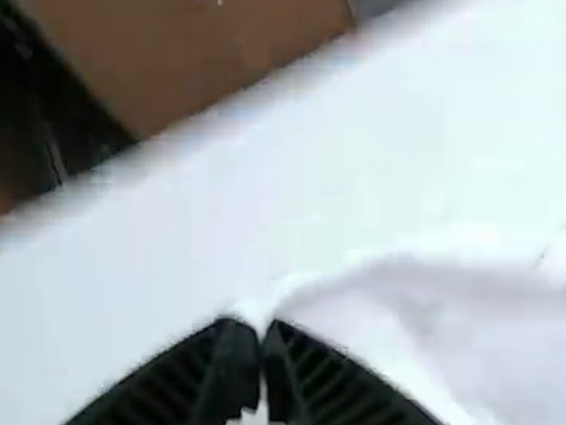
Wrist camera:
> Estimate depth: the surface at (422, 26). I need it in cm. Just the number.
49.3
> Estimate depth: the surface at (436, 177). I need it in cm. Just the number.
42.4
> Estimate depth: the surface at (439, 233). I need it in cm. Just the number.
40.4
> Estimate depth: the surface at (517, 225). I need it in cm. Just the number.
39.2
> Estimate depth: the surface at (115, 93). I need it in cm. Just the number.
138.6
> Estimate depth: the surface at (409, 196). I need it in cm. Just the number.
42.3
